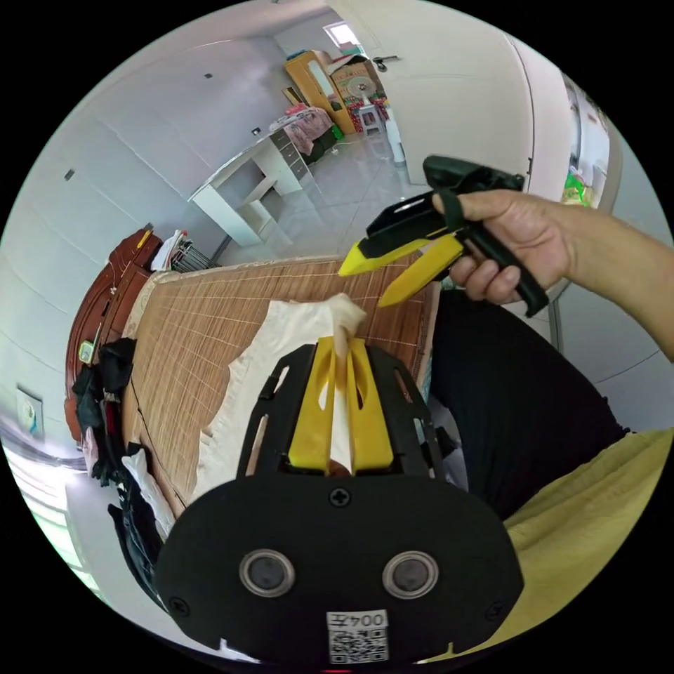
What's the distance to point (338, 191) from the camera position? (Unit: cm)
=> 226.9 cm.
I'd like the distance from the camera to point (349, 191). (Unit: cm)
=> 217.9 cm.
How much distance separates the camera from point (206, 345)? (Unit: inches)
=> 28.3 in.
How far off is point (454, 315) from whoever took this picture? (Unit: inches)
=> 13.8 in.
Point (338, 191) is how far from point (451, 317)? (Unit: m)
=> 2.811 m.
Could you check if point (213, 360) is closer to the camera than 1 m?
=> Yes.
